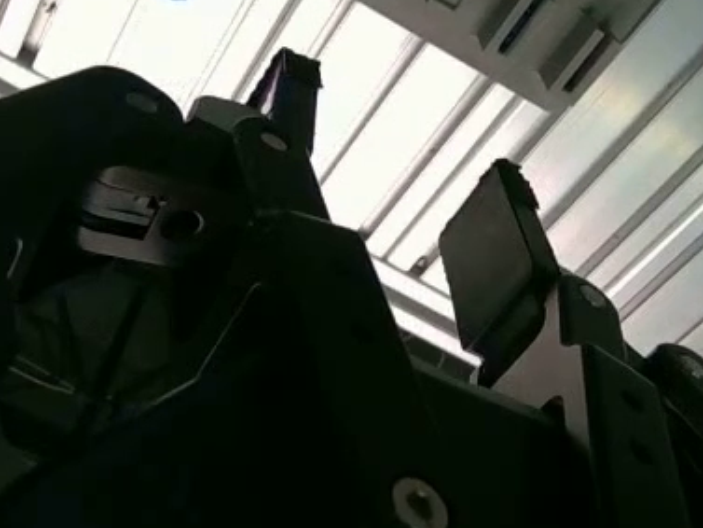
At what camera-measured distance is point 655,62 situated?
1.151ft

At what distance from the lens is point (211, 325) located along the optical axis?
102 mm

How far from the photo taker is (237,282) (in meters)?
0.100

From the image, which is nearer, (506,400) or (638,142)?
(506,400)

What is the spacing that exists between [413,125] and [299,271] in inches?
11.79

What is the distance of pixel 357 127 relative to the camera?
379 millimetres

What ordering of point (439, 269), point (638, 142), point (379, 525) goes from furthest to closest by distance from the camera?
point (439, 269), point (638, 142), point (379, 525)

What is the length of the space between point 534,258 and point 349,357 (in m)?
0.061

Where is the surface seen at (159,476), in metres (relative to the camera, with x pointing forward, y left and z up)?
(0.069, 0.017, -0.019)

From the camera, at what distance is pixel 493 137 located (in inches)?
14.91

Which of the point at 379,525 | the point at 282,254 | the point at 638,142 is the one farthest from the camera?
the point at 638,142

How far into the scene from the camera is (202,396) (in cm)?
7.8

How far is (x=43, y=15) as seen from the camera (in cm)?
35.2

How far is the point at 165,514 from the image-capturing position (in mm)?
67

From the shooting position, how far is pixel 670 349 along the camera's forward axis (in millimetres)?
126

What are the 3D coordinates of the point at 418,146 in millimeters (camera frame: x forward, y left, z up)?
(384, -35, 62)

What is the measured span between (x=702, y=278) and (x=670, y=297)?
21mm

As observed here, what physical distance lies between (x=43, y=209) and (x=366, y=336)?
0.039 m

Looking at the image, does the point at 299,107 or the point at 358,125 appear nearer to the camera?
the point at 299,107

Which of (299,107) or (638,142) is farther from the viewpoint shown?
(638,142)

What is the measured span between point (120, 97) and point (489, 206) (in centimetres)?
7.8

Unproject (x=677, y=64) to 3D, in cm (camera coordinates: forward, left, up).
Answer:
(35.1, -15.9, 9.7)
